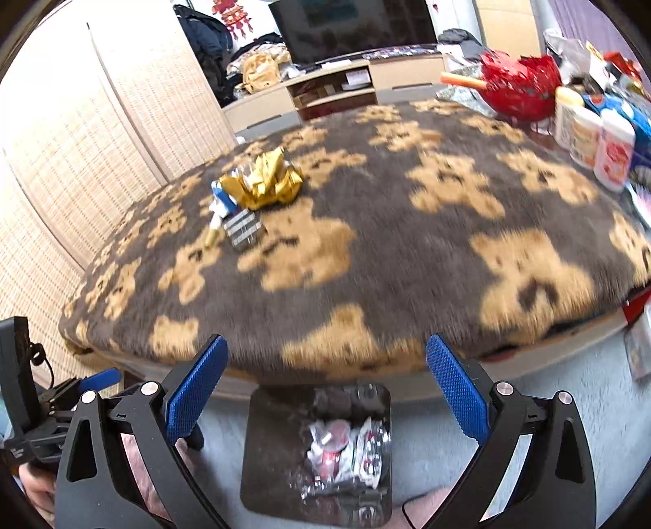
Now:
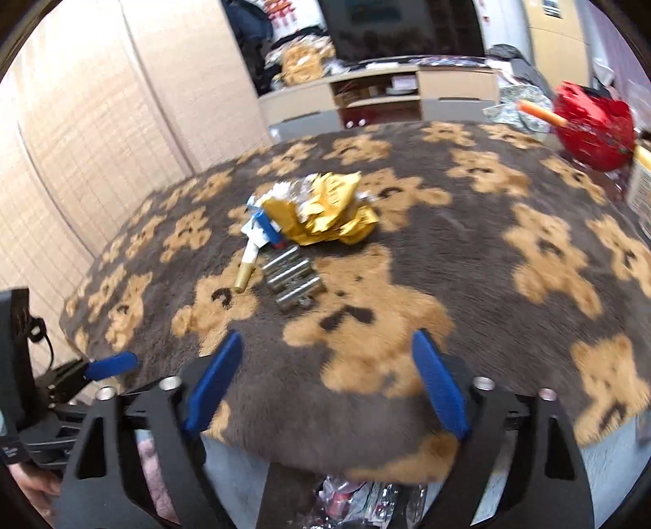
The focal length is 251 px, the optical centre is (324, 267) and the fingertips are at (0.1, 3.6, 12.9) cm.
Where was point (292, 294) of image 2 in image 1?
[243, 238]
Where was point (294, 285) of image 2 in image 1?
[245, 233]
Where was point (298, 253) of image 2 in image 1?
[249, 213]
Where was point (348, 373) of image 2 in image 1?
[279, 277]
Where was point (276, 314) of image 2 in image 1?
[233, 255]
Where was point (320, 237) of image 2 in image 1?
[264, 200]
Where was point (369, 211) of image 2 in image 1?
[294, 173]
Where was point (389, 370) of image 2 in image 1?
[307, 270]
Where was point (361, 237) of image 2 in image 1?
[293, 194]
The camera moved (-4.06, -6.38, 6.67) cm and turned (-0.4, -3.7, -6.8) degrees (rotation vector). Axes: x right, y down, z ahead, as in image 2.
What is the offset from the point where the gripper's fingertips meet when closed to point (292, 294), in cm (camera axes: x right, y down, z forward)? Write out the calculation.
In image 1: (243, 238)
Lens distortion: small
Without the rotation = (243, 238) rotated by (0.4, 3.7, 6.8) degrees = (264, 228)
Disparity in y = 228 − 294 = -66 px
Pixels from centre = 228 − 267 = -39 px
Depth = (focal length × move down − pixels from centre × move ahead) ÷ disparity = (251 × (-6.38) − (-39) × 6.67) ÷ (-66) = (-1601.38 − (-260.13)) ÷ (-66) = -1341.25 ÷ (-66) = 20.3 cm
Right of the camera = (x − centre x) × depth ÷ focal length = (292 − 324) × 20.3 ÷ 251 = -2.6 cm
Down from the camera = (y − centre y) × depth ÷ focal length = (294 − 267) × 20.3 ÷ 251 = 2.2 cm
From the fingertips = (right, down, depth) − fingertips = (-2.6, 2.2, 20.3) − (0.1, 3.6, 12.9) = (-2.7, -1.4, 7.4) cm
Is that point where the fingertips would close? no
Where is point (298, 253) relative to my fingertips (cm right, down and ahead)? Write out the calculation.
In image 1: (249, 213)
Lens distortion: too large to triangulate
Depth by eye ≈ 22.9 cm
Right of the camera = (x − centre x) × depth ÷ focal length = (298 − 324) × 22.9 ÷ 251 = -2.4 cm
Down from the camera = (y − centre y) × depth ÷ focal length = (253 − 267) × 22.9 ÷ 251 = -1.3 cm
From the fingertips = (right, down, depth) − fingertips = (-2.4, -1.3, 22.9) − (0.1, 3.6, 12.9) = (-2.5, -4.9, 10.0) cm
Is that point where the fingertips would close? no
